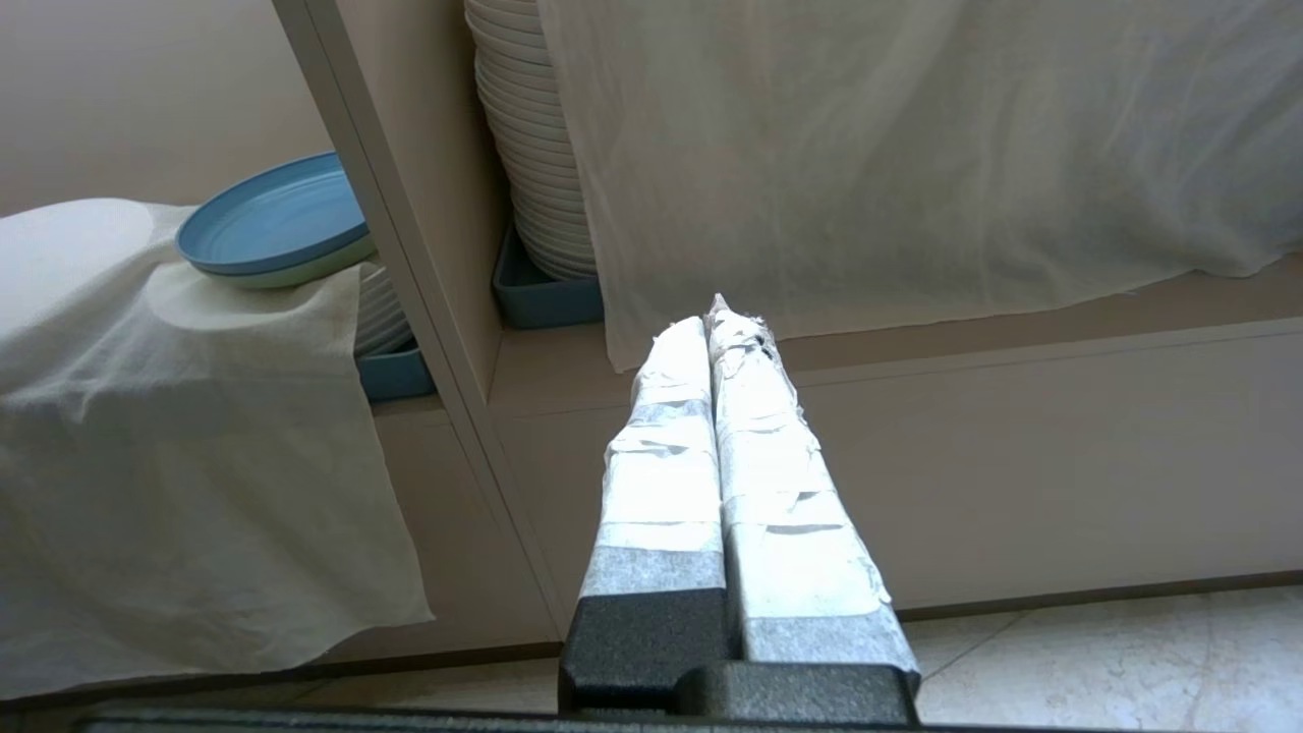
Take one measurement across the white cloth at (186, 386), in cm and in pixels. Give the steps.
Physical size ≈ 42.9 cm
Opposite edges: (168, 207), (217, 672)
Size in the image = √((217 − 168)² + (672 − 207)²) = 468 px
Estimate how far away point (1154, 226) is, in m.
0.482
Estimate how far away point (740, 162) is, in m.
0.457
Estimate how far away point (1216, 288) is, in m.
0.490
